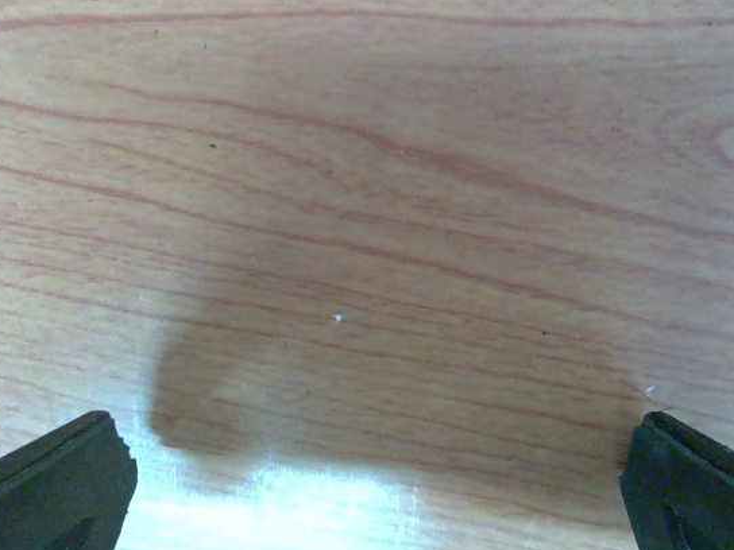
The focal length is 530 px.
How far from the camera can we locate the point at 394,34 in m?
0.092

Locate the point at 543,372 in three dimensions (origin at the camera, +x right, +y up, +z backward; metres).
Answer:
(0.033, -0.018, -0.099)

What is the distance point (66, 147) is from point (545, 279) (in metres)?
0.094

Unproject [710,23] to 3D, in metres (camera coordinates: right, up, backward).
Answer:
(0.059, 0.043, -0.088)

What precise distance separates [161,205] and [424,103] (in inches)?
2.09

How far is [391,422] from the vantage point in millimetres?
103

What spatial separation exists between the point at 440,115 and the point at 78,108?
6.8cm

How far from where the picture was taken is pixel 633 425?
0.099 m

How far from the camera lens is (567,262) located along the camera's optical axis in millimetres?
96

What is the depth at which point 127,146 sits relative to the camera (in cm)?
9.9

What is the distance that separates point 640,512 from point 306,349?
0.064m

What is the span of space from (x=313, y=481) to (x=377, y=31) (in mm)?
86

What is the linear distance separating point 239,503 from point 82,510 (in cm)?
3.3

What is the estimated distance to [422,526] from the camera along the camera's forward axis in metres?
0.105

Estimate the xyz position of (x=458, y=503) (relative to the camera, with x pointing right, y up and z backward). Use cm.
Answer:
(1.8, -4.4, -10.4)

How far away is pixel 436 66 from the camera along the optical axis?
9.3 centimetres

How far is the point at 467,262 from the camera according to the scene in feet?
0.318

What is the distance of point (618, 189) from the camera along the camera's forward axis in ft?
0.305
